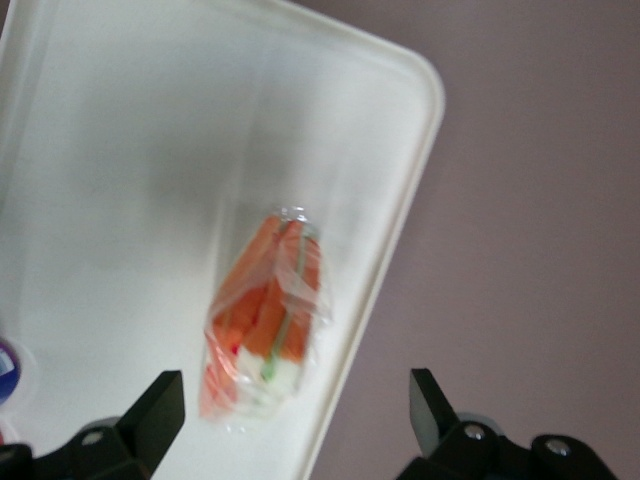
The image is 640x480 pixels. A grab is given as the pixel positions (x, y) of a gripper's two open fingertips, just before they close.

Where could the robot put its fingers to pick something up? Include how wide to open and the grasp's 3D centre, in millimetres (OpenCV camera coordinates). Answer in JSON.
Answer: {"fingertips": [[189, 330], [319, 367]], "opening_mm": 77, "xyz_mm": [-39, 62, 219]}

